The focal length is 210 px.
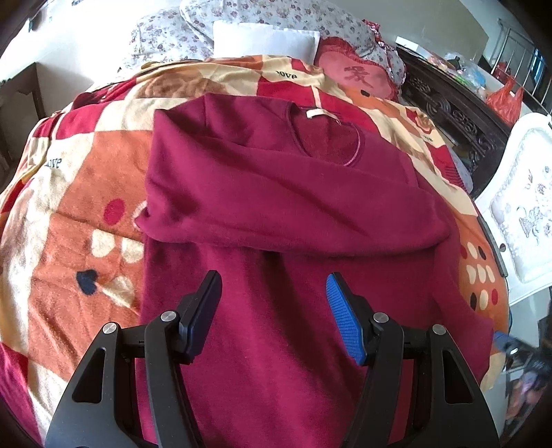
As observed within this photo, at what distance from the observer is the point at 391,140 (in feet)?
1.25

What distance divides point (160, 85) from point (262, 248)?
0.35 m

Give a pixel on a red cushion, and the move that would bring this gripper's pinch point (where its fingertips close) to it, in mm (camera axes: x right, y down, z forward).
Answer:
[358, 74], offset (347, -647, 516)

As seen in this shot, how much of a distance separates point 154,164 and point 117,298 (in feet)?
0.45

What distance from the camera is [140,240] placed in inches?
7.00

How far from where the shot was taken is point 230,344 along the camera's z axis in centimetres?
14.0

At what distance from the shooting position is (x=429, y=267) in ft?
0.66

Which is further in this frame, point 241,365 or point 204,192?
point 204,192

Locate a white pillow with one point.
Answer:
(263, 37)

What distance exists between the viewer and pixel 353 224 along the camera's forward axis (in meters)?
0.21

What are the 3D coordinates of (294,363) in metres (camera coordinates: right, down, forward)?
(0.015, 0.098, 0.129)

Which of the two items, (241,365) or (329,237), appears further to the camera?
(329,237)

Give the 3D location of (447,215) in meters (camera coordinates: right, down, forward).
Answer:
(0.268, -0.015, 0.246)

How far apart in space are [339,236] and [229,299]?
11.3 cm

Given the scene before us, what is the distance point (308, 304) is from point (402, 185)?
0.21 m

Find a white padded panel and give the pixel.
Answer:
[524,214]

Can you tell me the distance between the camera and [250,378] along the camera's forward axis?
0.13 m

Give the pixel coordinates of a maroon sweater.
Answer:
[276,214]

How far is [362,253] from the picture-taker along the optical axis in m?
0.19

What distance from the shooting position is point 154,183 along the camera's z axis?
0.18 metres

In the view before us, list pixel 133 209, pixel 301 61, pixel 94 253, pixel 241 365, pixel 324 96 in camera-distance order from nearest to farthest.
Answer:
pixel 241 365
pixel 94 253
pixel 133 209
pixel 324 96
pixel 301 61
